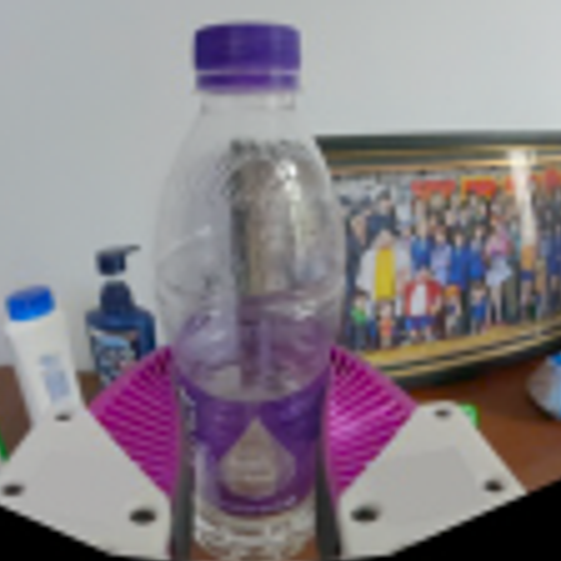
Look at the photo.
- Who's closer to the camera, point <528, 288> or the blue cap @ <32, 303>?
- The blue cap @ <32, 303>.
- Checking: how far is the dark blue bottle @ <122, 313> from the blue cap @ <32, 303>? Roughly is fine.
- 10 centimetres.
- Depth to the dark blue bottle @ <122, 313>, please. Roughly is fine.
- 44 centimetres.
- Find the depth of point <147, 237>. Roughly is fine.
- 58 centimetres.
